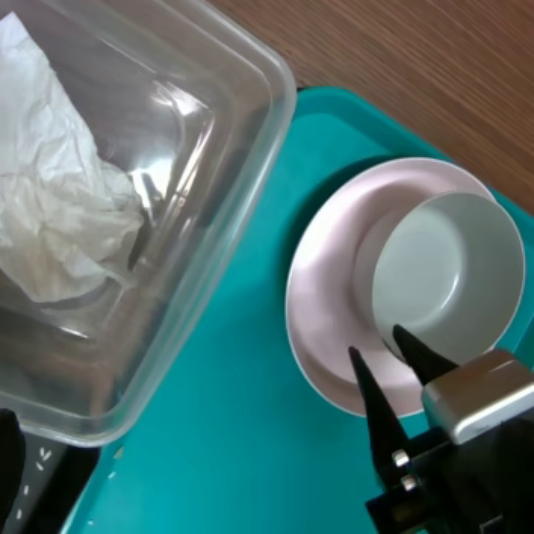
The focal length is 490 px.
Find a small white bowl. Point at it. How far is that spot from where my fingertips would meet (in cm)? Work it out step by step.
Where the fingertips would meet: at (255, 437), depth ≈ 9.5 cm
Small white bowl: at (437, 268), depth ≈ 36.6 cm
Ahead = object depth − fingertip depth = 36.6 − 9.5 = 27.1 cm
Right of the fingertips ≈ 13.3 cm
Down from the fingertips ≈ -3.0 cm
Total distance = √(ahead² + right² + down²) = √(27.1² + 13.3² + (-3.0)²) = 30.3 cm
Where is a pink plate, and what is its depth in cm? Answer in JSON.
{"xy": [327, 327], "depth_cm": 34.4}
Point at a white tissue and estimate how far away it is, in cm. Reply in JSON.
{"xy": [8, 171], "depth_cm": 24.1}
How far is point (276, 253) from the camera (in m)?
0.330
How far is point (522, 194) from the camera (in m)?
0.391
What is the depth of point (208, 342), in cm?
32.6
